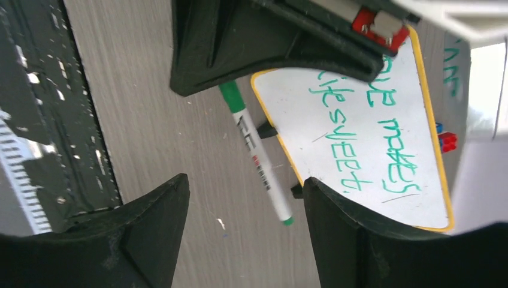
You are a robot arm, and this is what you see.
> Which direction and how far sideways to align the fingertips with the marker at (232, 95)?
About 0.009 m to the left.
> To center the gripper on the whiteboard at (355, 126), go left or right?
The whiteboard at (355, 126)? right.
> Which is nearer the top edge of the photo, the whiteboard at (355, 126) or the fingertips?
The whiteboard at (355, 126) is nearer the top of the photo than the fingertips.
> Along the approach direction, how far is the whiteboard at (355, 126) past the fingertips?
Roughly 0.158 m.
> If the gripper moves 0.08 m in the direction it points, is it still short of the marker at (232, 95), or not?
No
